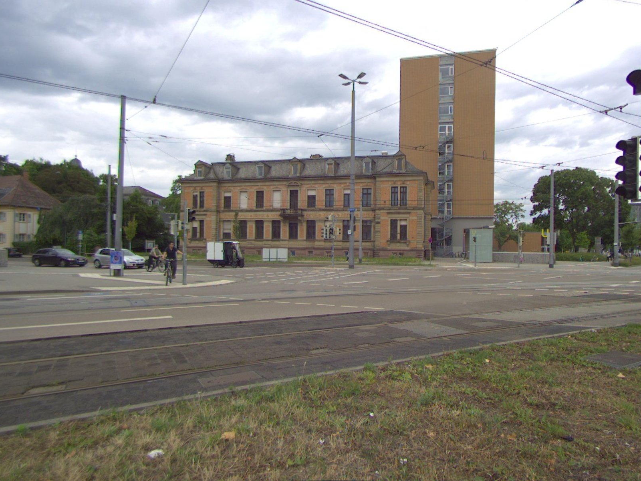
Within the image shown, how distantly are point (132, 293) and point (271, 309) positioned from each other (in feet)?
18.1

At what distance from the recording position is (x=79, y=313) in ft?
28.7

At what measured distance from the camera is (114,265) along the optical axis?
20605 millimetres

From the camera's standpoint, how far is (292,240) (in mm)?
55675

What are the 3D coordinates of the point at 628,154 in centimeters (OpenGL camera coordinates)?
(563, 152, -697)

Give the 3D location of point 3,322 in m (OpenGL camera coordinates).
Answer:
(-6.01, -1.49, -7.78)

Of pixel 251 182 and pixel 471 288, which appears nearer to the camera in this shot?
pixel 471 288

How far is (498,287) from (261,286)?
9.13 meters

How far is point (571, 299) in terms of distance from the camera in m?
11.8

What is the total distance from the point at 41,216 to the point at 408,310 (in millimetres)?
68017

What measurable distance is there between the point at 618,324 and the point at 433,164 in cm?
7282

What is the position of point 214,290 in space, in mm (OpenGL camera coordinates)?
(-3549, -1638, -13507)

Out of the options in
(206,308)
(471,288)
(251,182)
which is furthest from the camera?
(251,182)

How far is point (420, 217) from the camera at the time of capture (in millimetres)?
52439

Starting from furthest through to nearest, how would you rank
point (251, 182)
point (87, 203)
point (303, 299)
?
1. point (87, 203)
2. point (251, 182)
3. point (303, 299)

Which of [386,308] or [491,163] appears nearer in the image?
[386,308]

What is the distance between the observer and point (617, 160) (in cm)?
713

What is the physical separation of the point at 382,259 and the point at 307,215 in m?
16.5

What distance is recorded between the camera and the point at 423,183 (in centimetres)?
5639

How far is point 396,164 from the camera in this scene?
6199 centimetres

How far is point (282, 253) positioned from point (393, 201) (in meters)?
16.2

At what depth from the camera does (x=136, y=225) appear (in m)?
63.4
